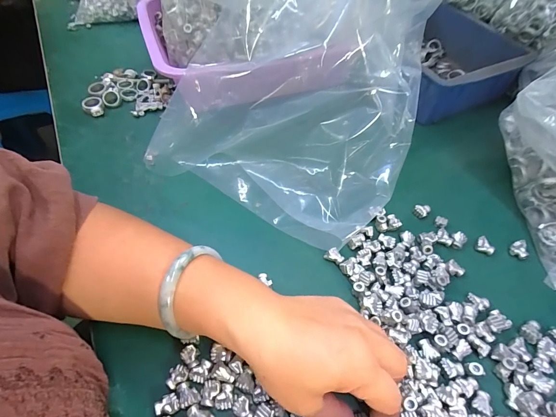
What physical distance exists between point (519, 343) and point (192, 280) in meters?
0.272

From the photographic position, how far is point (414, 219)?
354 mm

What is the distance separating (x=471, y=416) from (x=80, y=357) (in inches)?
10.62

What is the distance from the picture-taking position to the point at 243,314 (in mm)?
209

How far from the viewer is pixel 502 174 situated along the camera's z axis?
1.285ft

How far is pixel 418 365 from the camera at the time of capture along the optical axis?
248 mm

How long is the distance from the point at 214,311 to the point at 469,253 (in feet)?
0.882

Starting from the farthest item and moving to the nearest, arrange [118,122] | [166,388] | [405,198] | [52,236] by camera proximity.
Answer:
[118,122], [405,198], [166,388], [52,236]

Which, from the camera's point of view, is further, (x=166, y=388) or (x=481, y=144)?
(x=481, y=144)

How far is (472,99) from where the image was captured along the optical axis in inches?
17.80

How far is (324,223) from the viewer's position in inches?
13.46

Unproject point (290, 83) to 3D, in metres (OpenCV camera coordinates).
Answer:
(0.012, -0.119, 0.304)

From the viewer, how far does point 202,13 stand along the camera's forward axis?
34.9cm

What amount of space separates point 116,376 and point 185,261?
0.111 m

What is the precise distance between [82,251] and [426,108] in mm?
426

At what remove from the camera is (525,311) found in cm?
30.2

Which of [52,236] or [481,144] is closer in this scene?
[52,236]

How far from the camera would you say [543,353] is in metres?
0.265

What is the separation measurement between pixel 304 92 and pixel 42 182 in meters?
0.233

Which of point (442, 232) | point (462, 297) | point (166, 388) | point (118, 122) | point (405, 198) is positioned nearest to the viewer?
point (166, 388)

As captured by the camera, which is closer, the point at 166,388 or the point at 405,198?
the point at 166,388

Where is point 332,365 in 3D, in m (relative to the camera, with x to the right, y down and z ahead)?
(0.033, 0.094, 0.191)

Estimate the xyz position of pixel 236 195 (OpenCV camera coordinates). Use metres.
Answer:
(-0.046, -0.014, 0.359)
